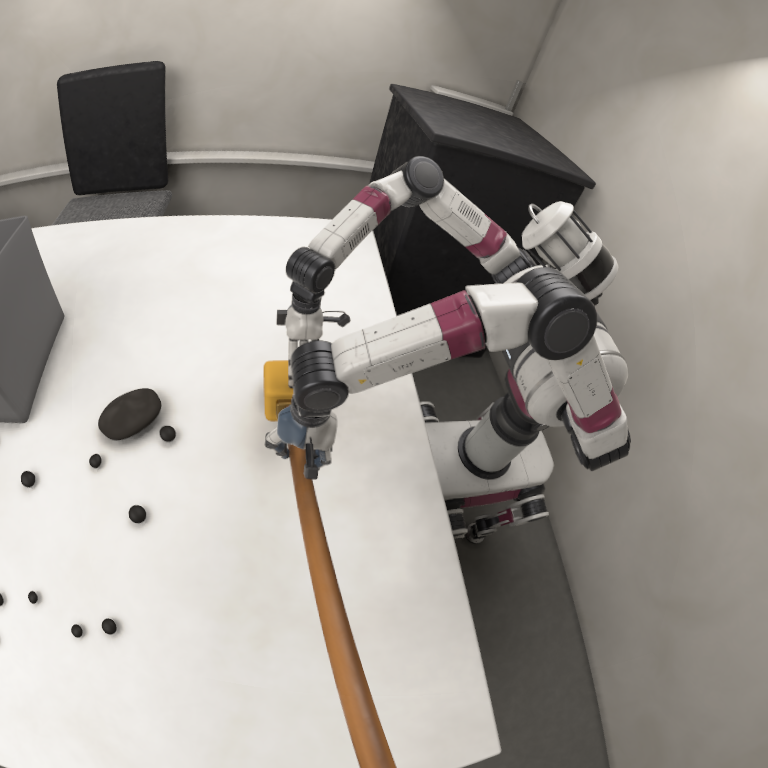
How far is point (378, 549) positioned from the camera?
0.834m

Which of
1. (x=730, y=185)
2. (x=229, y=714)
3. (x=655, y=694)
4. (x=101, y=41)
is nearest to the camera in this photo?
(x=229, y=714)

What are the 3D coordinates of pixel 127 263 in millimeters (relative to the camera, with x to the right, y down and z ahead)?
(-899, -422, 1150)

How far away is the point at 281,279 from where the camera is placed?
1.263 m

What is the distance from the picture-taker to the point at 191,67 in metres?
1.402

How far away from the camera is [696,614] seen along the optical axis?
926 millimetres

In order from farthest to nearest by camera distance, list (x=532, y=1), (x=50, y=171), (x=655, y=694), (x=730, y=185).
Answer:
1. (x=50, y=171)
2. (x=532, y=1)
3. (x=655, y=694)
4. (x=730, y=185)

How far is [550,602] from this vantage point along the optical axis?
5.056ft

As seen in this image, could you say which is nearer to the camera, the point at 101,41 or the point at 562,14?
the point at 101,41

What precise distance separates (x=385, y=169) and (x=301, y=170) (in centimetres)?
64.5

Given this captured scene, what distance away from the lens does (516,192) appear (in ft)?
4.614

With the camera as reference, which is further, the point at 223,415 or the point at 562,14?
the point at 562,14

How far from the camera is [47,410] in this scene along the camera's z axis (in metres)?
0.789

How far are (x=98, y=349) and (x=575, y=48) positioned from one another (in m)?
2.419

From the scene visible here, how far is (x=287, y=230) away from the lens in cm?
143.5

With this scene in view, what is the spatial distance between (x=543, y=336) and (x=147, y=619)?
87.8 cm

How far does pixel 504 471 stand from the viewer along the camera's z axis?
1.238 m

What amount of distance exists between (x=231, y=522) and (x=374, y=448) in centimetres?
39.2

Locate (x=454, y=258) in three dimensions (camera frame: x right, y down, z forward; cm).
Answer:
(30.8, -54.8, 166.1)

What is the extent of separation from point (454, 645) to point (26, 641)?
0.959 m

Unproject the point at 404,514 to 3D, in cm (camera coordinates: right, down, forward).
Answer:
(4.8, 30.6, 89.9)

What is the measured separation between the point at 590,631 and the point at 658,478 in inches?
32.53

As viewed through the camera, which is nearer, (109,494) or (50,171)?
(109,494)
